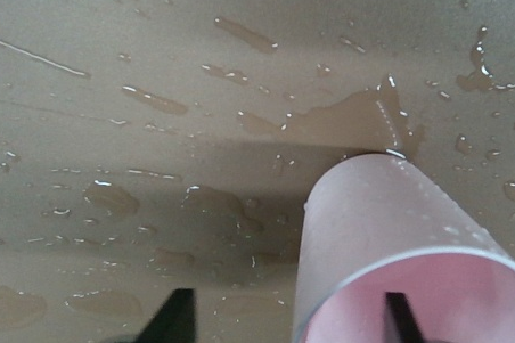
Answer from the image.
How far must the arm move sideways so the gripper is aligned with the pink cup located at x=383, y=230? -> Close to 29 mm right.
